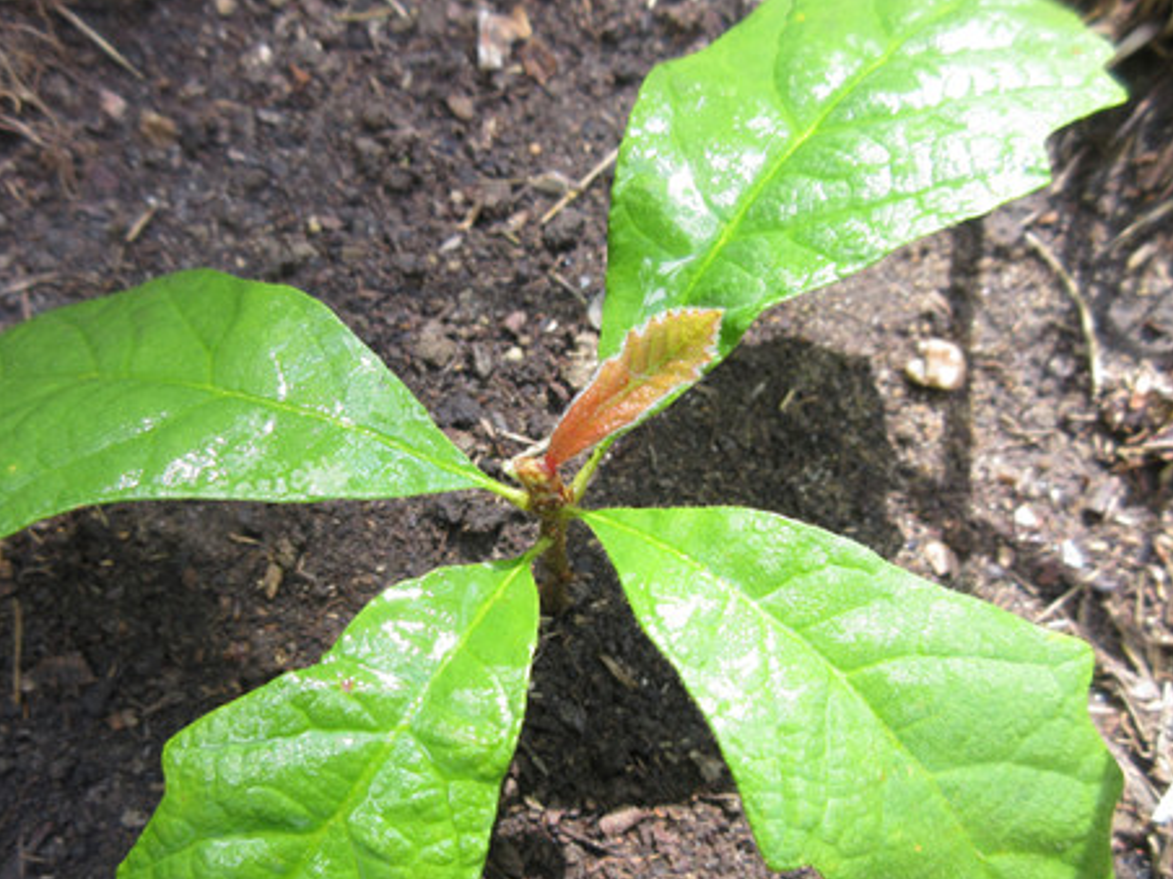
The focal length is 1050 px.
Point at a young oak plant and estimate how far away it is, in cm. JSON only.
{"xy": [722, 595], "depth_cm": 11.0}
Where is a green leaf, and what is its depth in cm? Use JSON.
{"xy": [157, 410], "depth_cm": 11.6}
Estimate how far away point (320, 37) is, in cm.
15.9
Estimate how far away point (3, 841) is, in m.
0.125
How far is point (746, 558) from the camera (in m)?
0.111
